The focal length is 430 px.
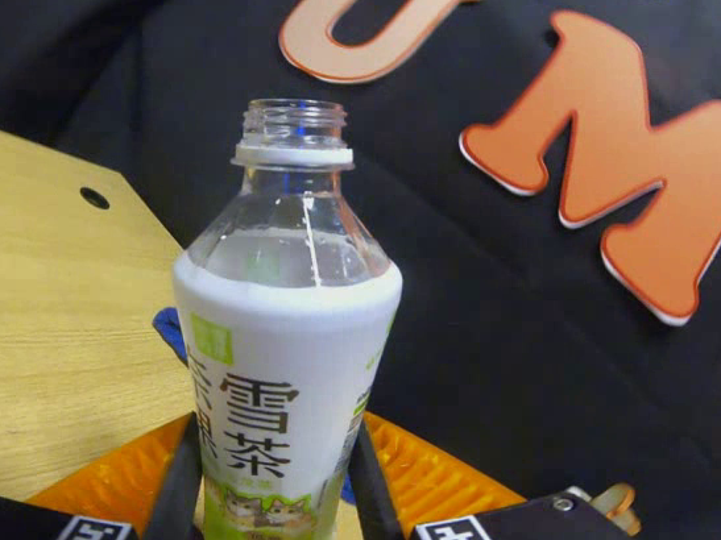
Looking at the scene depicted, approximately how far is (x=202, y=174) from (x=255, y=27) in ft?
1.103

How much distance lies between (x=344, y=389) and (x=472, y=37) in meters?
0.570

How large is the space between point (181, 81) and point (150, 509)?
81.5 centimetres

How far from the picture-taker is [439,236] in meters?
0.469

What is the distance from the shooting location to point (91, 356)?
0.963 feet

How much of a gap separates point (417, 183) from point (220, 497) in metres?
0.436

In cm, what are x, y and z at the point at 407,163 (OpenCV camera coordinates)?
(6.0, -14.1, 49.0)

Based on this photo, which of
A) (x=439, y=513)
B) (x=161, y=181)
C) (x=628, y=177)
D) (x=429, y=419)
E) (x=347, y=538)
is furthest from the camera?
(x=161, y=181)

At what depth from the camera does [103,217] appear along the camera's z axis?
52.2 centimetres

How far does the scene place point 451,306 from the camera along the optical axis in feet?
1.499

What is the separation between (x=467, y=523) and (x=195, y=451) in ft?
0.282

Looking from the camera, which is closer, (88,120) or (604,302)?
(604,302)

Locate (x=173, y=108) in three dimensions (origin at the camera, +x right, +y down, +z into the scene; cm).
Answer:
(-33.4, -33.8, 67.1)

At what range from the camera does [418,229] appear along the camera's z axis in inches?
18.90

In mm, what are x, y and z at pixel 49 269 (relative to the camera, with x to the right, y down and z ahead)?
(-307, 5, 341)

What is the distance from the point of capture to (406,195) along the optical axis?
0.488m

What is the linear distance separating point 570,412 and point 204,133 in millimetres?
689

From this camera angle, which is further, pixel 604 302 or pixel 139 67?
pixel 139 67

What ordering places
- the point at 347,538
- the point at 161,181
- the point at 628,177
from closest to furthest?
the point at 347,538 < the point at 628,177 < the point at 161,181

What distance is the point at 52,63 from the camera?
596mm

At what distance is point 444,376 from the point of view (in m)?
0.454

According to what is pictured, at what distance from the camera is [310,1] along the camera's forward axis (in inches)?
23.58

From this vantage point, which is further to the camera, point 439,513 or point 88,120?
point 88,120
